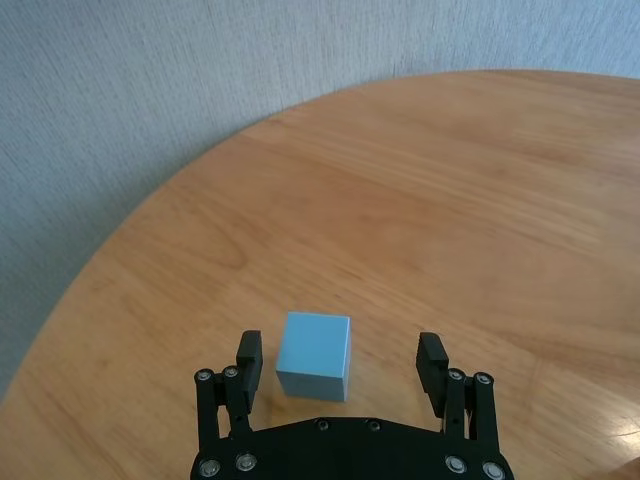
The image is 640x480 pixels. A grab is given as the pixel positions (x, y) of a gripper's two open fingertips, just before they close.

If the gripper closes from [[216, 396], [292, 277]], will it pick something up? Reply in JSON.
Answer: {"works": false, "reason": "misses"}

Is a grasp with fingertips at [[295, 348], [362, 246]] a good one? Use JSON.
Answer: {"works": false, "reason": "finger_hits_object"}

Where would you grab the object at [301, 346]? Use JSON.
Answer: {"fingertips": [[266, 359], [372, 370]]}

